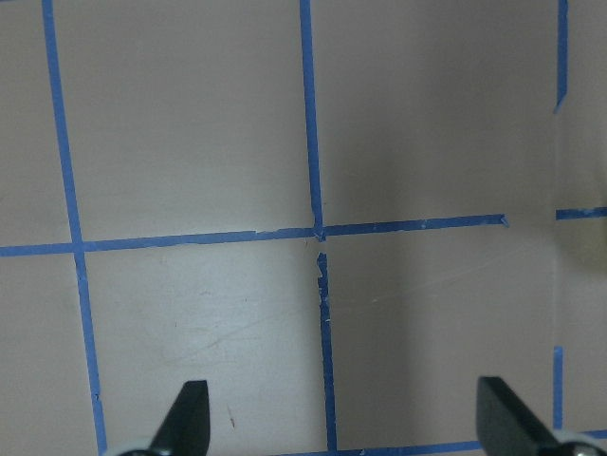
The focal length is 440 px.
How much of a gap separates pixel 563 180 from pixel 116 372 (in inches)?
19.29

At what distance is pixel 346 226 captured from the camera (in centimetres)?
43.6

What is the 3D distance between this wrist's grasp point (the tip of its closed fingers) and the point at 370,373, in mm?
315

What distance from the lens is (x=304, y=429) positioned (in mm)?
463

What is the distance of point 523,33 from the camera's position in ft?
1.36

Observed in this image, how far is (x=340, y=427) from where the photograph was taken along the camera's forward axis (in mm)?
463

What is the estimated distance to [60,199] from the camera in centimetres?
42.8

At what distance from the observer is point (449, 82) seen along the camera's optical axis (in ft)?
1.38

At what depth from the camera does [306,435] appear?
464 mm

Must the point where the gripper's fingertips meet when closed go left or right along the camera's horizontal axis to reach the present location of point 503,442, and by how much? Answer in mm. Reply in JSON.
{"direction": "right", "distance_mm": 44}

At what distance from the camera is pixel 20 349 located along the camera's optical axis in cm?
44.7

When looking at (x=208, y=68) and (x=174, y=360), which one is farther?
(x=174, y=360)

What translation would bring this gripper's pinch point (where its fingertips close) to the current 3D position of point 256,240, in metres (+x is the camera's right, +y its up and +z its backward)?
(-0.062, 0.046, -0.276)

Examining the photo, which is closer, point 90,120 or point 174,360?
point 90,120

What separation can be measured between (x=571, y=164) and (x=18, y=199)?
542mm

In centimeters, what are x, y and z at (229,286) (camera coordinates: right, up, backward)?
(-7.6, -5.7, -44.2)

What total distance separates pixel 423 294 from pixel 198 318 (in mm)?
229

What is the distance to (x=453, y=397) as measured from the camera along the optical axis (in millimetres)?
461

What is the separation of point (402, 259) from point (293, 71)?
0.21 m

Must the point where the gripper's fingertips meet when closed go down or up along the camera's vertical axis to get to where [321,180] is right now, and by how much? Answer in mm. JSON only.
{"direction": "up", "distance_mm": 105}

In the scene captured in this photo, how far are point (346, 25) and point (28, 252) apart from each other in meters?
0.38

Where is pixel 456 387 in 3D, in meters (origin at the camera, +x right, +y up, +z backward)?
(0.157, -0.164, -0.459)

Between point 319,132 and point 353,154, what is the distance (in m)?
0.04

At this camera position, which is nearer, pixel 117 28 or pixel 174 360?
pixel 117 28

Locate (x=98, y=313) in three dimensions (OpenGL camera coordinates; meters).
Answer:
(-0.210, -0.085, -0.443)
